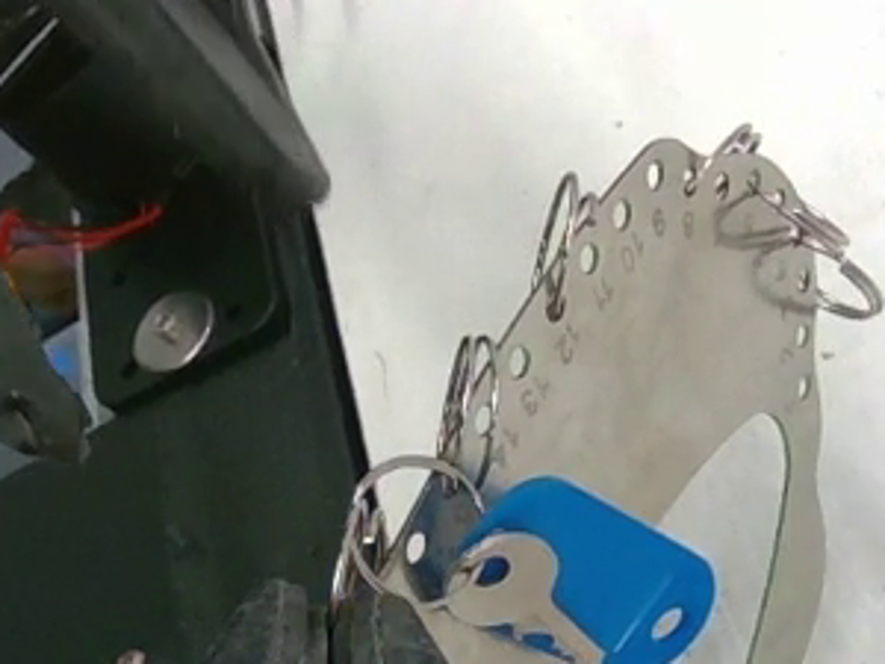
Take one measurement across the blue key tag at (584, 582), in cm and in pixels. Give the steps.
Actual size ~ 2.0 cm
Edges: (554, 656), (616, 509)
Size in pixels = sqrt((616 - 554)**2 + (656 - 509)**2) = 160 px
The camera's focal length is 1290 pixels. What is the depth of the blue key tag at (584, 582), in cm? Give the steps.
Depth = focal length * actual size / size in pixels = 1290 * 2.0 / 160 = 16.1 cm
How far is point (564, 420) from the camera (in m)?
0.17
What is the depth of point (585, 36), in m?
0.38
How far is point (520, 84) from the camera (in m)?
0.39
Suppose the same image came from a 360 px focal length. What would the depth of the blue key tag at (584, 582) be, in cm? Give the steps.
Depth = focal length * actual size / size in pixels = 360 * 2.0 / 160 = 4.5 cm
